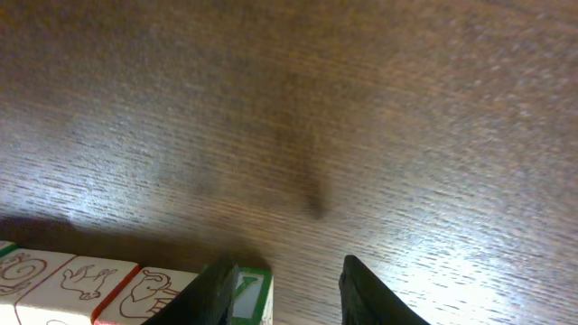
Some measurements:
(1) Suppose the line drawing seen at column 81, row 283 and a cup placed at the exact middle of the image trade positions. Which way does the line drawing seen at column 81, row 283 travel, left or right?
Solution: right
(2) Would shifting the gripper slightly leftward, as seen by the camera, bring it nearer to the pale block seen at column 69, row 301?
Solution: yes
